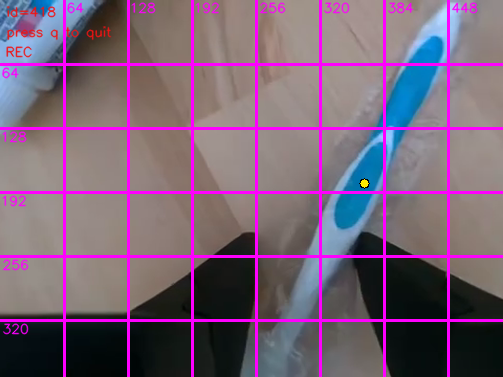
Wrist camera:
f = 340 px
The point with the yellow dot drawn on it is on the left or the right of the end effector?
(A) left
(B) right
(B) right

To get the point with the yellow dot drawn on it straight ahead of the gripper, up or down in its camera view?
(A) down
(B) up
(B) up

